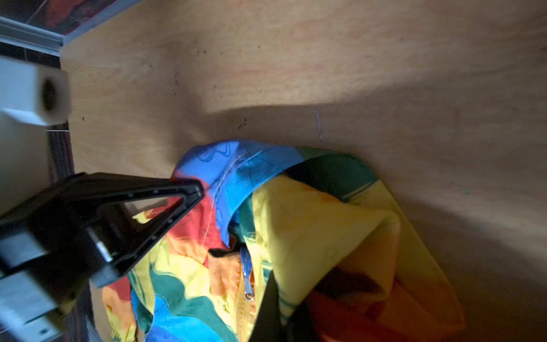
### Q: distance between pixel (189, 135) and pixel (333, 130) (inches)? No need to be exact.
6 in

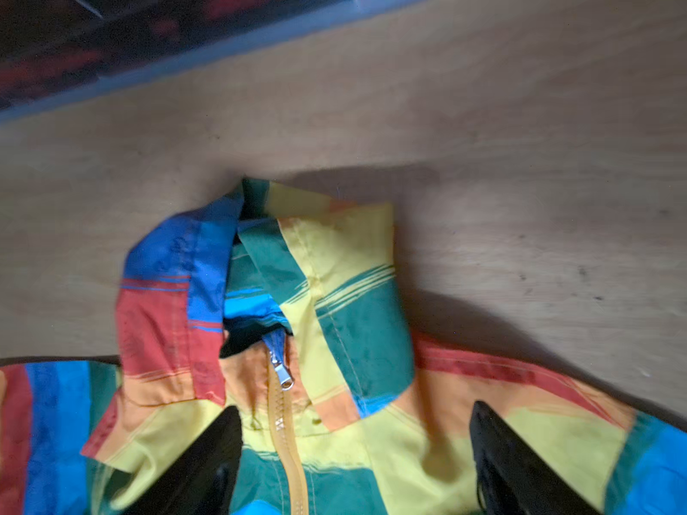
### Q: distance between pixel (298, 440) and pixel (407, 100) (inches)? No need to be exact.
9 in

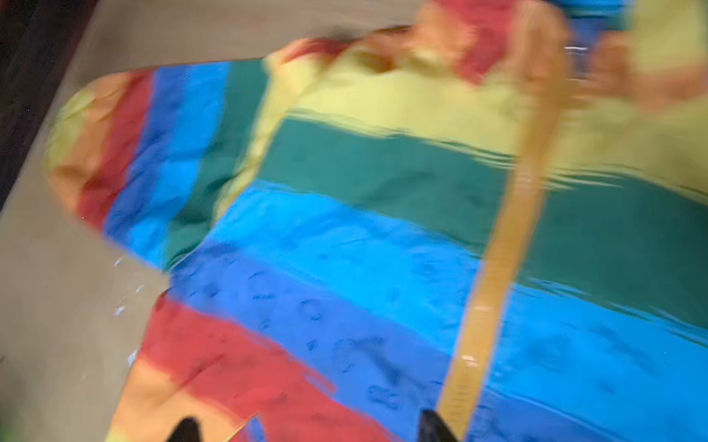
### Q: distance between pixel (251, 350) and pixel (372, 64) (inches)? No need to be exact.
8 in

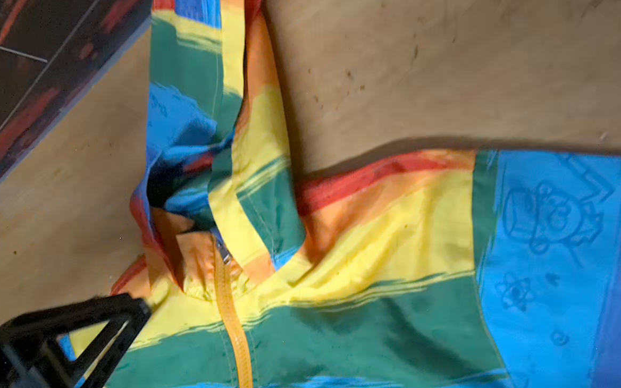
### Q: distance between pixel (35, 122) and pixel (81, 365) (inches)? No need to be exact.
20 in

